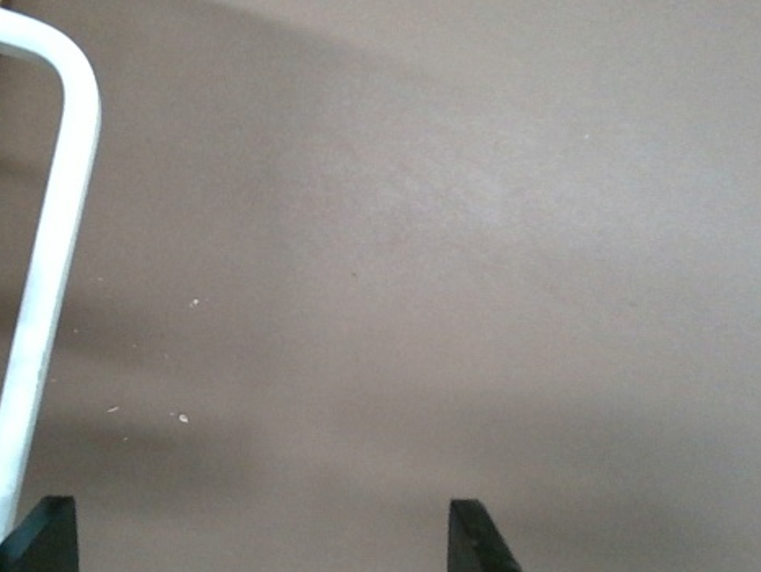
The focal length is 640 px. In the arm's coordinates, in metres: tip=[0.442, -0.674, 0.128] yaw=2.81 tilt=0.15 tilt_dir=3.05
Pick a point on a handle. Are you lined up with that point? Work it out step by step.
Handle: at (43, 252)
Spot straight below the gripper: (237, 410)
Error right in the picture ≈ -0.050 m
Error up in the picture ≈ 0.074 m
Picture right, in the arm's axes = (cos(yaw), sin(yaw)) = (cos(2.81), sin(2.81)) = (-0.946, 0.326)
Picture up, in the arm's axes = (-sin(yaw), cos(yaw)) = (-0.326, -0.946)
Move = error right * picture right + error up * picture up = -0.050 * (-0.946, 0.326) + 0.074 * (-0.326, -0.946) = (0.023, -0.086) m
Target = tip + move = (0.442, -0.674) + (0.023, -0.086) = (0.465, -0.760) m
Distance to move = sqrt(0.023^2 + (-0.086)^2) = 0.089 m
Lined up (within 0.02 m)? 0.089 >= 0.02, so no
